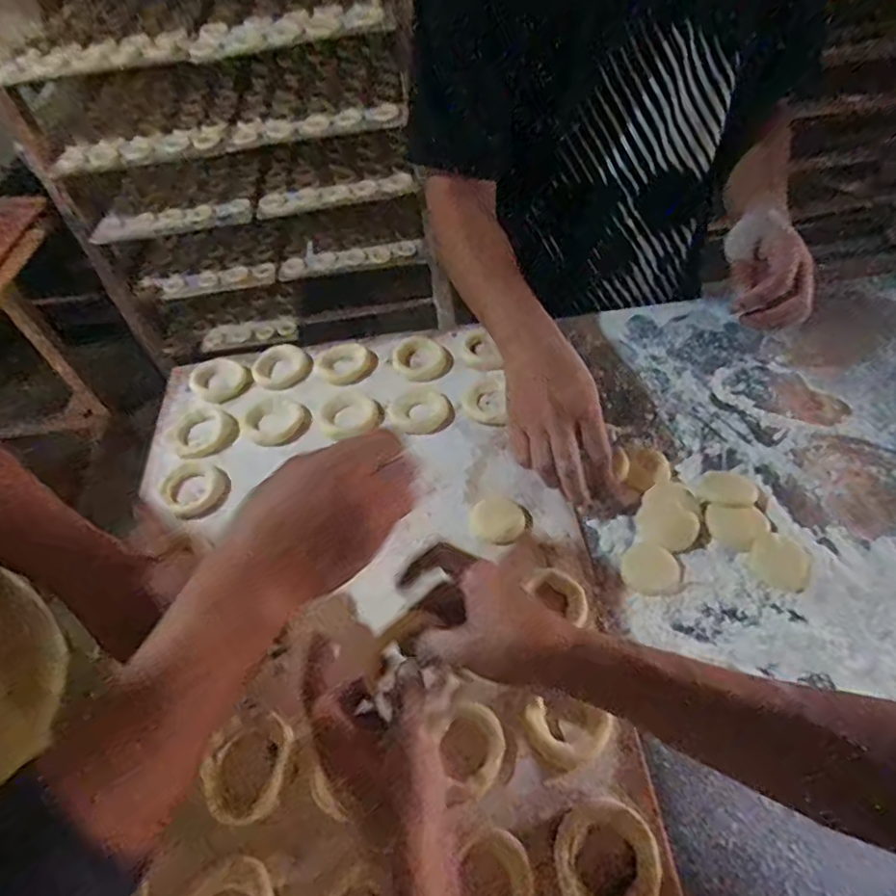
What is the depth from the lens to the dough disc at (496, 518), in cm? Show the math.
Opposite edges: (469, 522), (529, 522)
Actual size across the line of sight ≈ 5.3 cm
Size in the image = 529 - 469 = 60 px
Focal length ≈ 600 px
Distance from the camera = focal length × actual size / size in the image = 600 × 5.3 / 60 = 53.0 cm
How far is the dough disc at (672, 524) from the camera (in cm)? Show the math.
Opposite edges: (637, 526), (700, 526)
Actual size across the line of sight ≈ 5.5 cm
Size in the image = 700 - 637 = 63 px
Distance from the camera = focal length × actual size / size in the image = 600 × 5.5 / 63 = 52.4 cm
